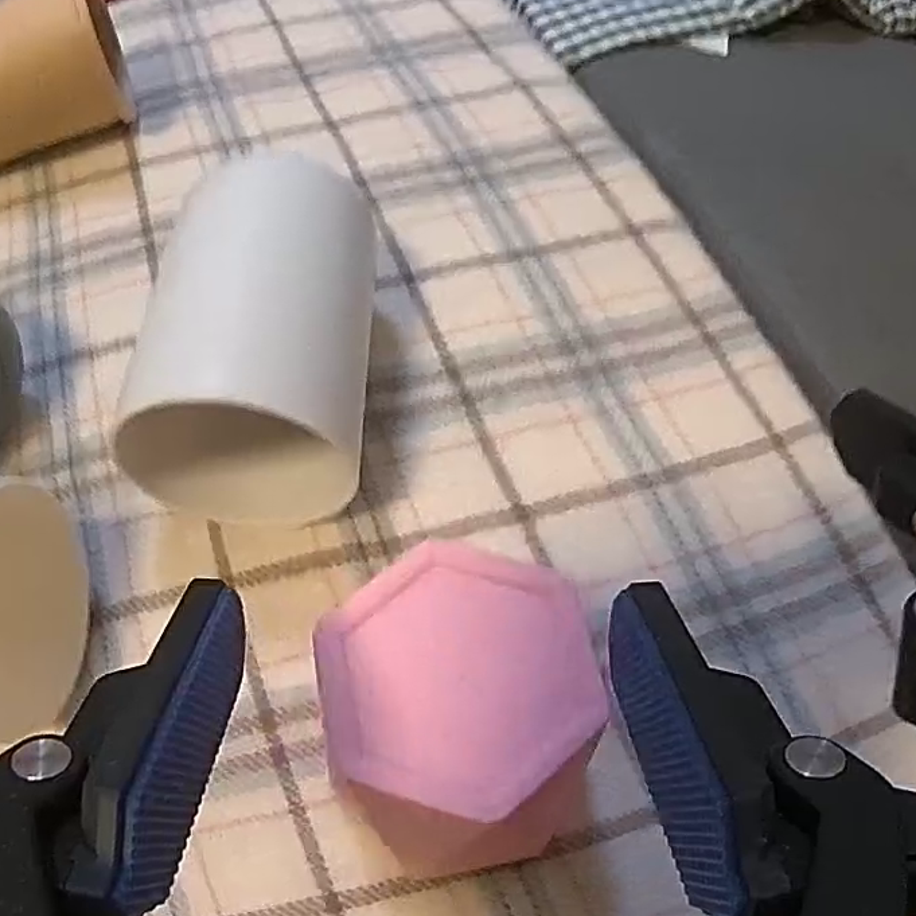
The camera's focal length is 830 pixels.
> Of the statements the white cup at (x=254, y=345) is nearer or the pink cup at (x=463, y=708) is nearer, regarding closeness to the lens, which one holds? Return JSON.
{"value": "the pink cup is nearer"}
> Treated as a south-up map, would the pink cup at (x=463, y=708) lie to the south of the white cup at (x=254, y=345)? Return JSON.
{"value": "no"}
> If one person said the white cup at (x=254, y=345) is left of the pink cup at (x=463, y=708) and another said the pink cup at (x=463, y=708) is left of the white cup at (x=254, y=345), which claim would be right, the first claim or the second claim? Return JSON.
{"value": "the first claim"}
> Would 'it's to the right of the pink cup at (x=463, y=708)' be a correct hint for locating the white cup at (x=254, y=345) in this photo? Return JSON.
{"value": "no"}
